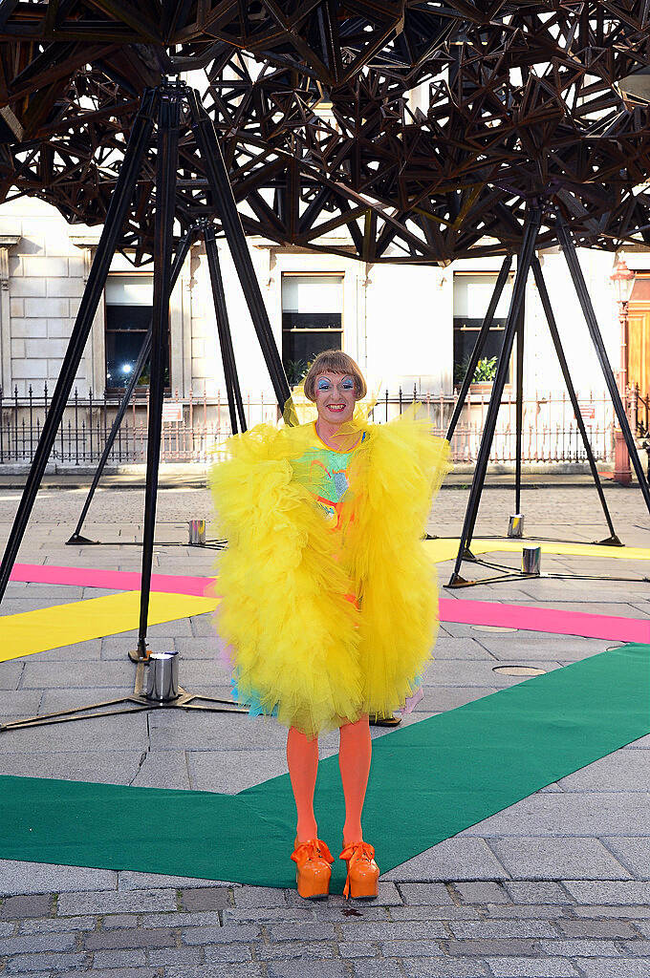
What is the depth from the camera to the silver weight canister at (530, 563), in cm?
982.0
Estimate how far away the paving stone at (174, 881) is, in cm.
345.3
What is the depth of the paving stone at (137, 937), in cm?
307.6
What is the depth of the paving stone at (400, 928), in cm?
315.2
